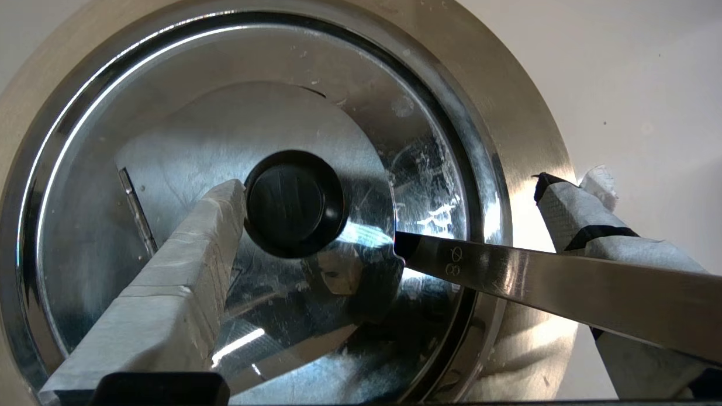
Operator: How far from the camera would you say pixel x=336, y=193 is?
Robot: 157 millimeters
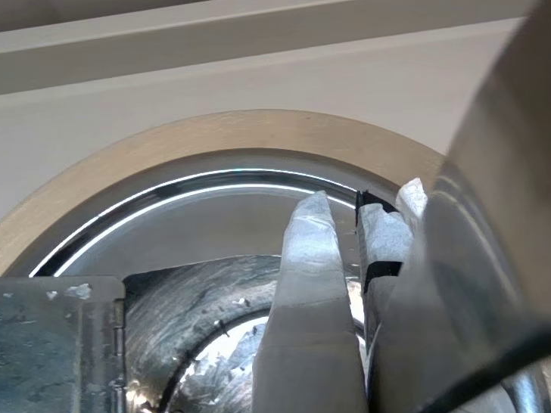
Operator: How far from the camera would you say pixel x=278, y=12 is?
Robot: 241 millimeters
